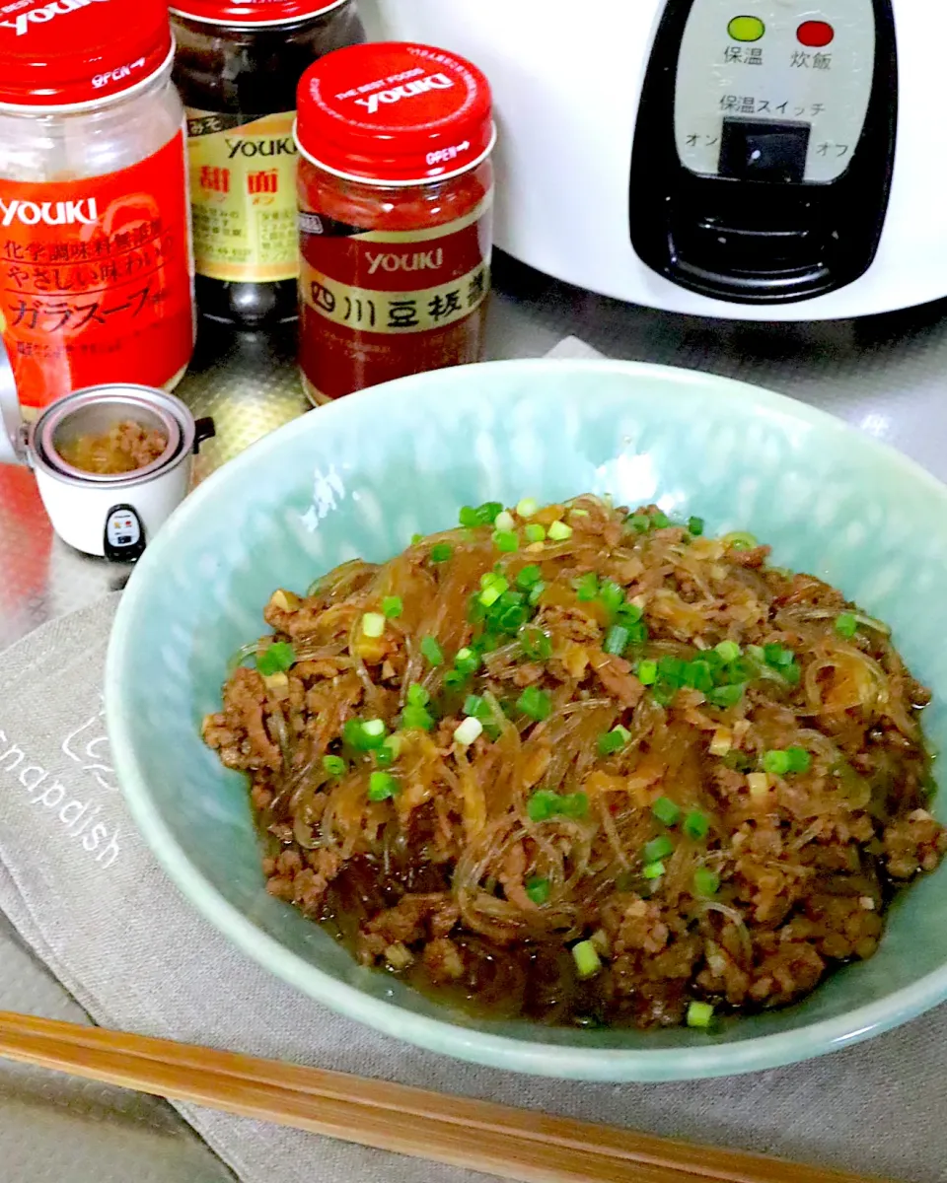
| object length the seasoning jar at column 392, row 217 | 9.8 cm |
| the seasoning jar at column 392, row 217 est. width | 5.6 cm |
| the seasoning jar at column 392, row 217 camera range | 53.9 cm |
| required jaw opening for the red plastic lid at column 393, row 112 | 5.4 cm |
